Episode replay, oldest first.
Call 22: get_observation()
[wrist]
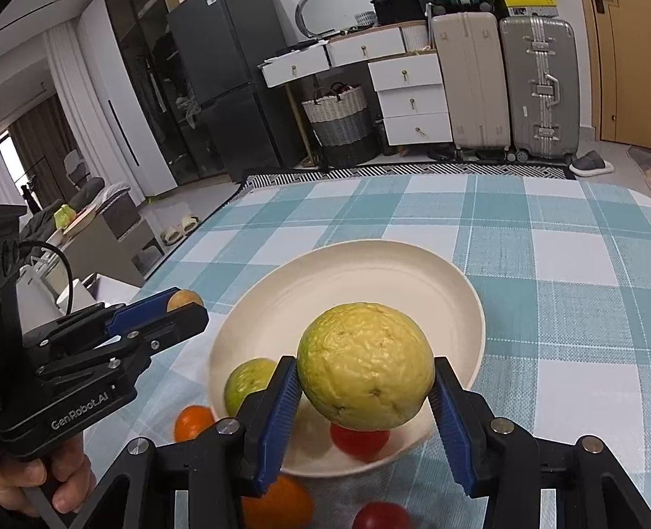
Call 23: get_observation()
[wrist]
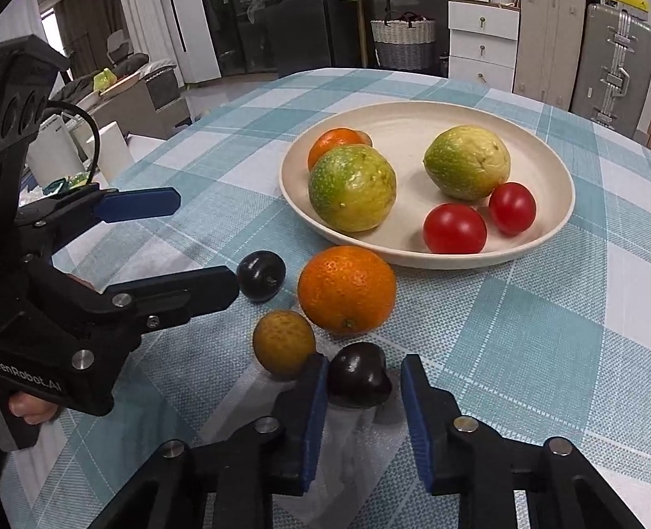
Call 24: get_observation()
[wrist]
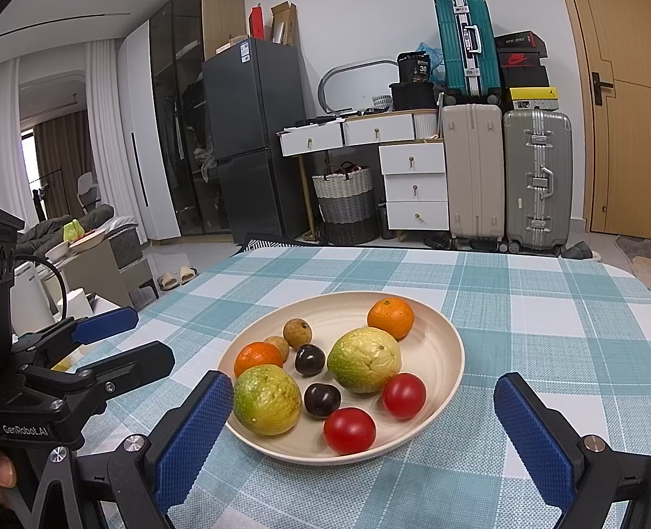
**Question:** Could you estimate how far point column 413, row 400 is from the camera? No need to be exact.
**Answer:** About 180 mm.

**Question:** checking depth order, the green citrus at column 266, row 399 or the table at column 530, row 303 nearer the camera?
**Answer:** The green citrus.

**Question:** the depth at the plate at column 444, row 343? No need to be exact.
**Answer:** About 239 mm.

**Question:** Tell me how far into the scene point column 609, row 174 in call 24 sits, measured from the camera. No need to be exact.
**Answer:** About 1321 mm.

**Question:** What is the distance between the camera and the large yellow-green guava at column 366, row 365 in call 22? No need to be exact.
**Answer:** About 91 mm.

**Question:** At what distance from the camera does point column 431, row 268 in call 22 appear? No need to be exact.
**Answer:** About 234 mm.

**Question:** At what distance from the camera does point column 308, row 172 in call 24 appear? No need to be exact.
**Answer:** About 2062 mm.

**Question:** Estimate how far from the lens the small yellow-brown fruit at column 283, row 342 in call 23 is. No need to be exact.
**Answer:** About 120 mm.

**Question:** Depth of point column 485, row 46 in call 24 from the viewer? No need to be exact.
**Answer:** About 1139 mm.

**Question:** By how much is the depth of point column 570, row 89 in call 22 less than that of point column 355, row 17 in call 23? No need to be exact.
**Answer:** 593 mm.

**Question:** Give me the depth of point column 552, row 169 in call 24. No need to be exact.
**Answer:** About 1157 mm.

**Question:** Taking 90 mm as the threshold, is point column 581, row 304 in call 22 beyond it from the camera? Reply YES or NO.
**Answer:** YES.

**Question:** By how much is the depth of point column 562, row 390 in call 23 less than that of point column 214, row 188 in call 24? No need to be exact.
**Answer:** 2292 mm.

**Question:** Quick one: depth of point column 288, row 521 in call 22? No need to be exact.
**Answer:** About 115 mm.

